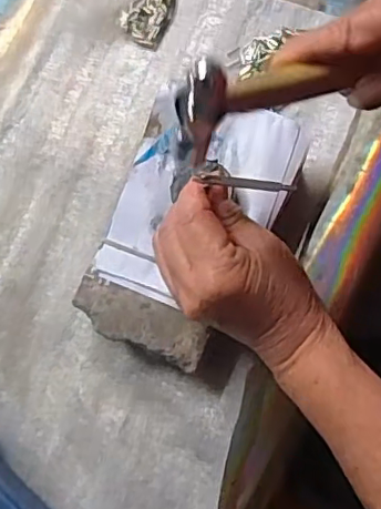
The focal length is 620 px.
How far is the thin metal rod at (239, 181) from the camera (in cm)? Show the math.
Edge pixels: (198, 176), (291, 188)
True size ≈ 5.1 cm
Size in the image = √((291 - 198)² + (188 - 176)²) = 94 px
Depth = focal length × true size / size in the image = 620 × 5.1 / 94 = 33.6 cm
